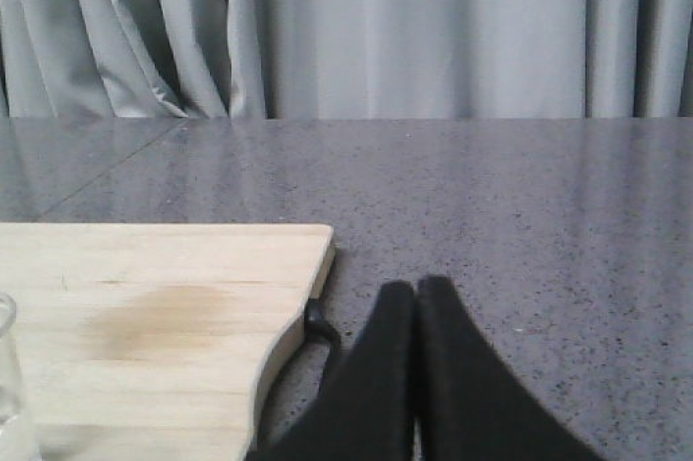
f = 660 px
[request] Determine how far the end effector tips are from the board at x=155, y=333.
[reply] About 21.1 cm straight-line.
